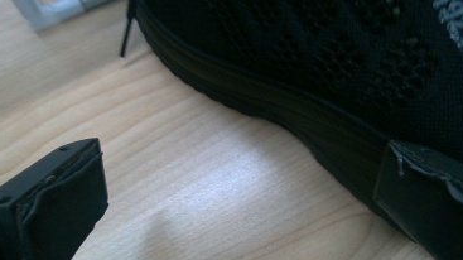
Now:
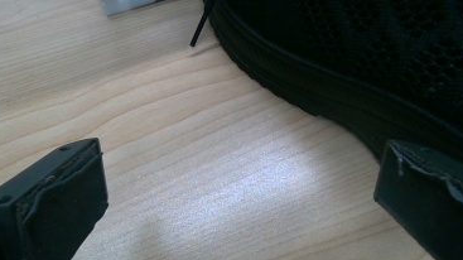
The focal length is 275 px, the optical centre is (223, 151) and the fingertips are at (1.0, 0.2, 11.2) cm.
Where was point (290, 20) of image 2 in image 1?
[204, 23]
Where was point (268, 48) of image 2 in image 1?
[191, 53]
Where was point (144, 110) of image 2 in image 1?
[77, 131]
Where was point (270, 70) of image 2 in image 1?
[199, 74]
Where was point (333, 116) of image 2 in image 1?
[266, 115]
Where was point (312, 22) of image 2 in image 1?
[222, 23]
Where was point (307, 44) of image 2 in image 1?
[223, 47]
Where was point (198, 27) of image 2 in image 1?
[124, 36]
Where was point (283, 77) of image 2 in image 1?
[211, 81]
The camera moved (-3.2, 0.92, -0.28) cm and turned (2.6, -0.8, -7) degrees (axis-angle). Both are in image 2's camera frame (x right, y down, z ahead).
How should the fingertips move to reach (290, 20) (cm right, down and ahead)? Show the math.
In image 1: (204, 23)
Lens distortion: small
With the camera's turn undone = (204, 23) rotated by (-2.6, 0.8, 7) degrees = (223, 37)
Shift in x = 223 - 290 = -67 px
Pixels from centre = 223 - 223 = 0 px
Depth = (focal length * move right - pixels from centre * move ahead) / shift = (275 * (-3.2) - 0 * (-0.28)) / (-67) = (-880 - 0) / (-67) = -880 / (-67) = 13.1 cm
Right of the camera = (x - centre x) * depth / focal length = (290 - 223) * 13.1 / 275 = 3.2 cm
Down from the camera = (y - centre y) * depth / focal length = (20 - 151) * 13.1 / 275 = -6.2 cm
Offset = (right, down, depth) - fingertips = (3.2, -6.2, 13.1) - (1.0, 0.2, 11.2) = (2.2, -6.4, 1.9) cm
Between the fingers? no
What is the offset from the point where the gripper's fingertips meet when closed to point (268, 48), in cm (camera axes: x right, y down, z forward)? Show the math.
In image 1: (191, 53)
Lens distortion: small
With the camera's turn undone = (191, 53) rotated by (-2.6, 0.8, 7) degrees = (207, 64)
Shift in x = 207 - 268 = -61 px
Pixels from centre = 207 - 223 = -16 px
Depth = (focal length * move right - pixels from centre * move ahead) / shift = (275 * (-3.2) - (-16) * (-0.28)) / (-61) = (-880 - 4.48) / (-61) = -884.48 / (-61) = 14.5 cm
Right of the camera = (x - centre x) * depth / focal length = (268 - 223) * 14.5 / 275 = 2.4 cm
Down from the camera = (y - centre y) * depth / focal length = (48 - 151) * 14.5 / 275 = -5.4 cm
Offset = (right, down, depth) - fingertips = (2.4, -5.4, 14.5) - (1.0, 0.2, 11.2) = (1.4, -5.6, 3.3) cm
Between the fingers? no
